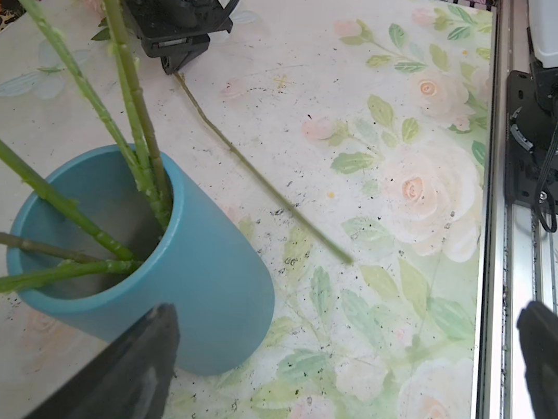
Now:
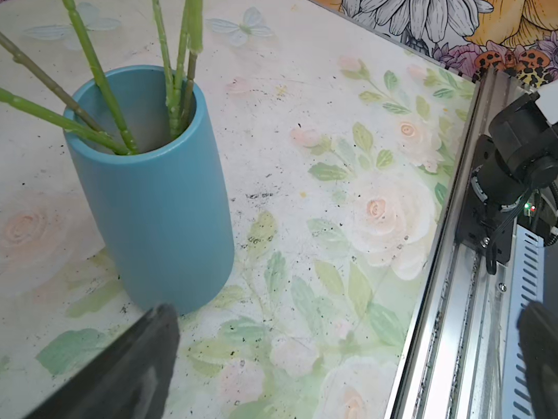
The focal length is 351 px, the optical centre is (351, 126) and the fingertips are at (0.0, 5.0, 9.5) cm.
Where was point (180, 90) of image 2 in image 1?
[150, 169]
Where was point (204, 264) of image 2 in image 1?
[245, 305]
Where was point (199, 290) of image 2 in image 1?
[247, 334]
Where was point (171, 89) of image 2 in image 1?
[138, 170]
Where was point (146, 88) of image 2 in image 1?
[106, 178]
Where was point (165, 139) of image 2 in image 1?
[154, 226]
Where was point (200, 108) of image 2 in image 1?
[177, 180]
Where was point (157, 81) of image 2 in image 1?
[118, 166]
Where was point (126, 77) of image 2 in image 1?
[77, 174]
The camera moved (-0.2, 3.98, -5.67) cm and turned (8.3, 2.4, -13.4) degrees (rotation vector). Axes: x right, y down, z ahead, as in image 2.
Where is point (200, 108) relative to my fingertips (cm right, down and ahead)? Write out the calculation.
In image 1: (177, 180)
Lens distortion: small
Corrected for the turn = (177, 180) rotated by (-8.3, -2.4, 13.4) degrees = (139, 189)
Shift in y = 189 - 108 = 81 px
Pixels from centre = 189 - 126 = 63 px
Depth = (focal length * move down - pixels from centre * move ahead) / shift = (351 * 3.98 - 63 * (-5.67)) / 81 = (1396.98 - (-357.21)) / 81 = 1754.19 / 81 = 21.7 cm
Right of the camera = (x - centre x) * depth / focal length = (200 - 351) * 21.7 / 351 = -9.3 cm
Down from the camera = (y - centre y) * depth / focal length = (108 - 126) * 21.7 / 351 = -1.1 cm
From the fingertips = (right, down, depth) - fingertips = (-9.3, -1.1, 21.7) - (0.0, 5.0, 9.5) = (-9.3, -6.1, 12.2) cm
If I closed now, would that point be between the fingertips? no
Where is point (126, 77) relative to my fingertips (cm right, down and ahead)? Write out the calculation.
In image 1: (77, 174)
Lens distortion: small
Corrected for the turn = (77, 174) rotated by (-8.3, -2.4, 13.4) degrees = (37, 158)
Shift in x = 37 - 126 = -89 px
Pixels from centre = 37 - 351 = -314 px
Depth = (focal length * move right - pixels from centre * move ahead) / shift = (351 * (-0.2) - (-314) * (-5.67)) / (-89) = (-70.2 - 1780.38) / (-89) = -1850.58 / (-89) = 20.8 cm
Right of the camera ≈ -13.3 cm
Down from the camera ≈ -2.7 cm
From the fingertips = (right, down, depth) - fingertips = (-13.3, -2.7, 20.8) - (0.0, 5.0, 9.5) = (-13.3, -7.7, 11.3) cm
If I closed now, would that point be between the fingertips? no
